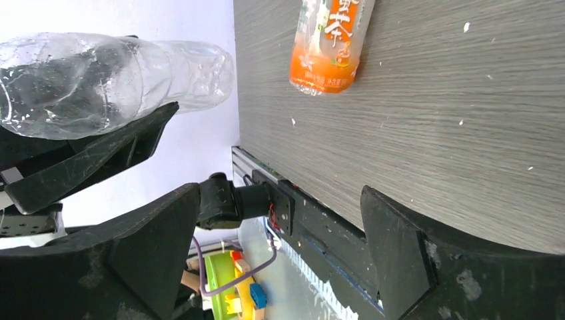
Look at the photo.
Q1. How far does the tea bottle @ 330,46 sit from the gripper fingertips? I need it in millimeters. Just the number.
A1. 156

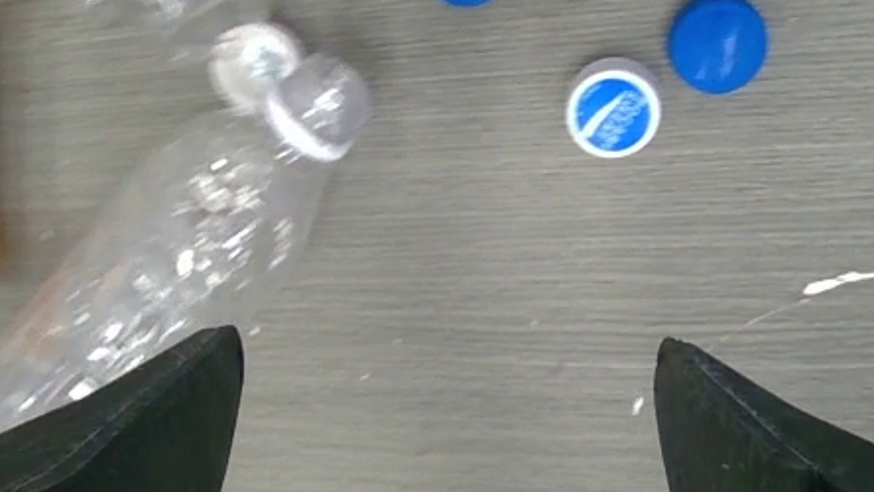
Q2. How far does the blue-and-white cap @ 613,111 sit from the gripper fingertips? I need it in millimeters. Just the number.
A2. 149

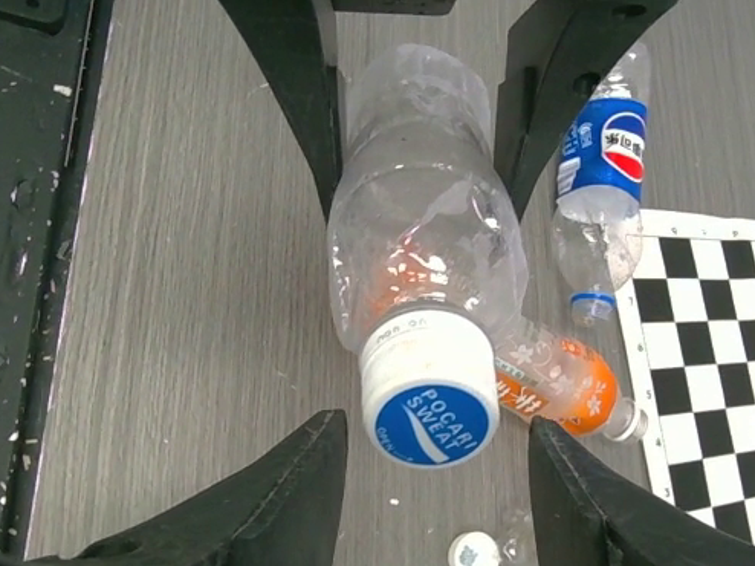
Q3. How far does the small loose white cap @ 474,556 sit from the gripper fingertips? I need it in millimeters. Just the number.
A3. 281

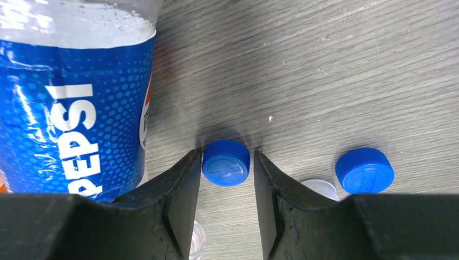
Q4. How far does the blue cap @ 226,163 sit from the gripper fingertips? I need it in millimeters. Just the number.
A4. 10

